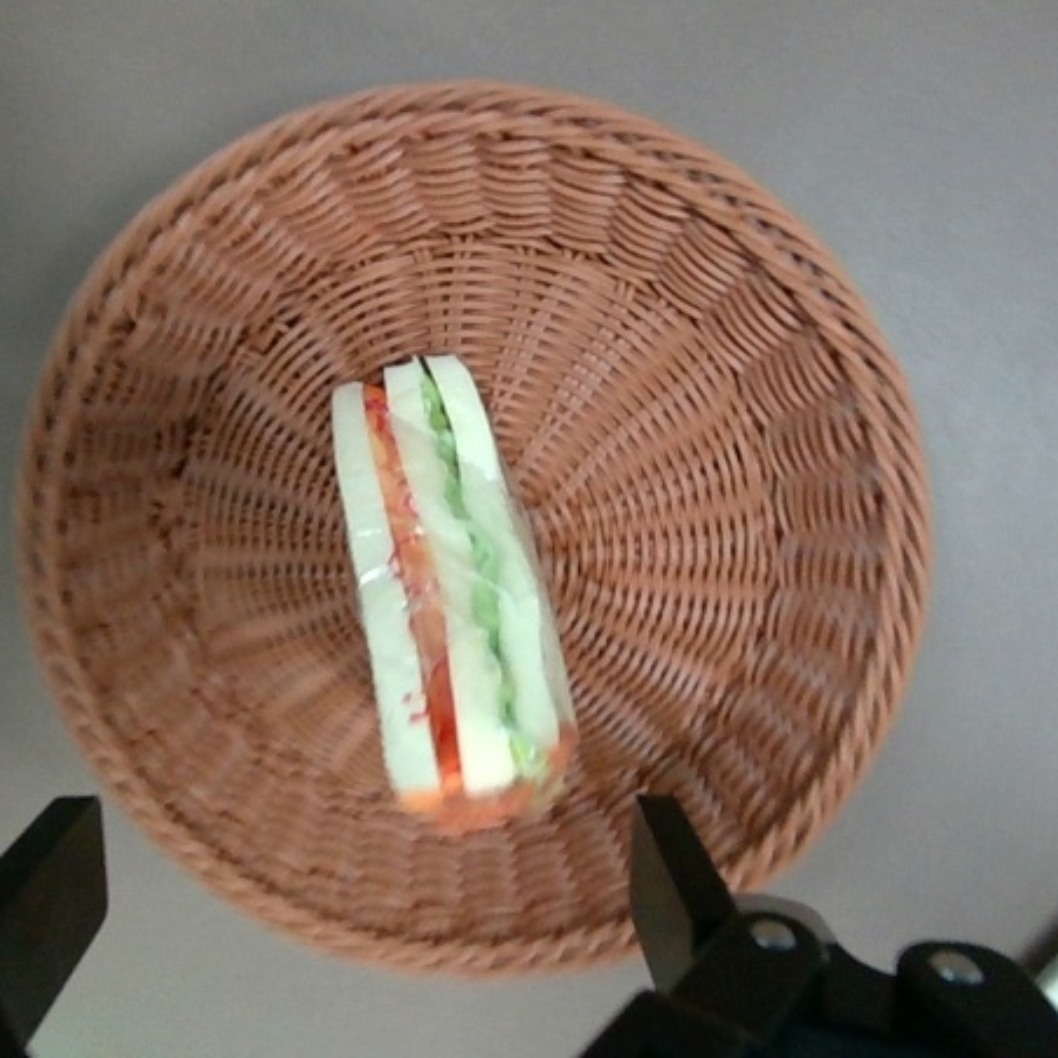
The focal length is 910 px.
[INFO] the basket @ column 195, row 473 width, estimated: 287 millimetres
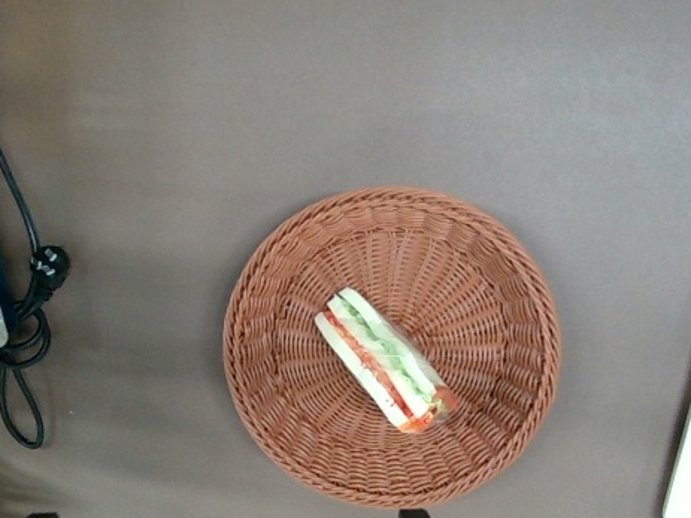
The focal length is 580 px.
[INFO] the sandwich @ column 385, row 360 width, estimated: 52 millimetres
